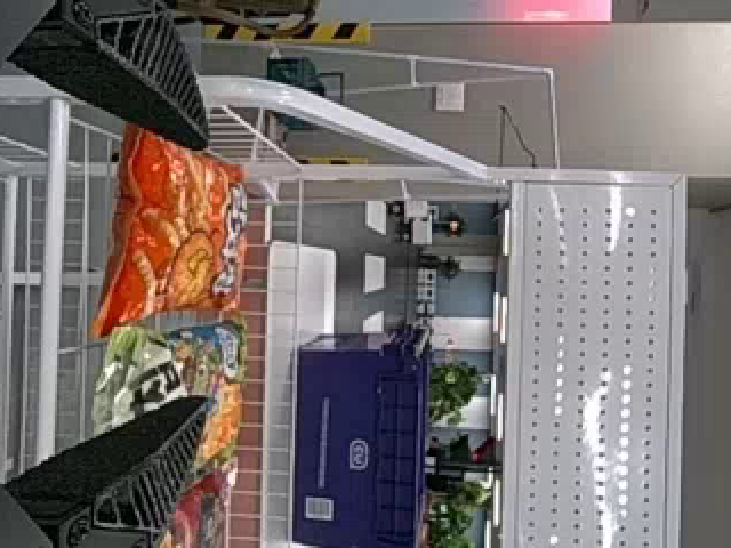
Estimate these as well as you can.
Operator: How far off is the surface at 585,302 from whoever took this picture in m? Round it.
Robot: About 0.5 m
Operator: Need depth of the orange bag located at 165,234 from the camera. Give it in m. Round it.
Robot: About 0.4 m
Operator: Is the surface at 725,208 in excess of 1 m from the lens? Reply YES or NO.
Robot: YES
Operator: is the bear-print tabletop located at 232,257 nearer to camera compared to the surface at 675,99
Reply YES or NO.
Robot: Not in view
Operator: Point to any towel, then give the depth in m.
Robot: Towel not visible
